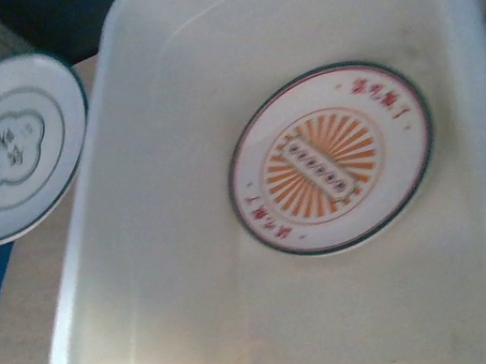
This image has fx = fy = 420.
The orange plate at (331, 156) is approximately 0.178 m in width.
